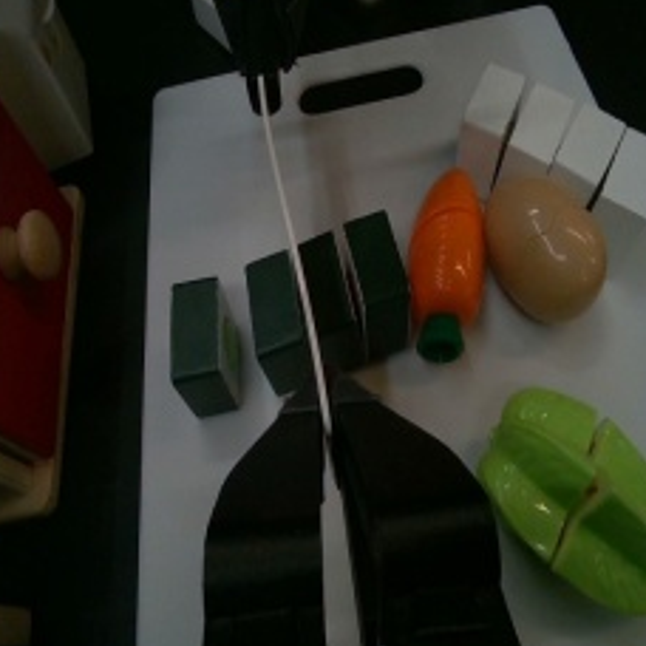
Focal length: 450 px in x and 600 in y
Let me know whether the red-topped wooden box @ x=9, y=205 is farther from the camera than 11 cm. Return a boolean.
true

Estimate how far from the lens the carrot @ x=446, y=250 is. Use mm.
212 mm

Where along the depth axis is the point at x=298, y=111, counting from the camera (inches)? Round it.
12 in

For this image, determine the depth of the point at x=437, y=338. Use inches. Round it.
8 in

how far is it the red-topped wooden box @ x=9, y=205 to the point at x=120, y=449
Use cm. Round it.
10 cm

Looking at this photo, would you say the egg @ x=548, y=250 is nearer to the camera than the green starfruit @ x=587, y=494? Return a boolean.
false

